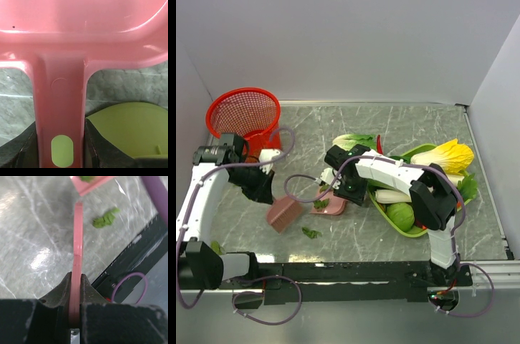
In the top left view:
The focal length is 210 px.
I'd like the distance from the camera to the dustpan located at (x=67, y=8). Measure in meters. 0.115
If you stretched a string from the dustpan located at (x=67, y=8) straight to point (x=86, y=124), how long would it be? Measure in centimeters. 6.7
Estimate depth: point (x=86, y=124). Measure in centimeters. 12.5
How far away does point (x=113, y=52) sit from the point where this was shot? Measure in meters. 0.106
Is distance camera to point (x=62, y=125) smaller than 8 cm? No
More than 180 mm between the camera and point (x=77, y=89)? No
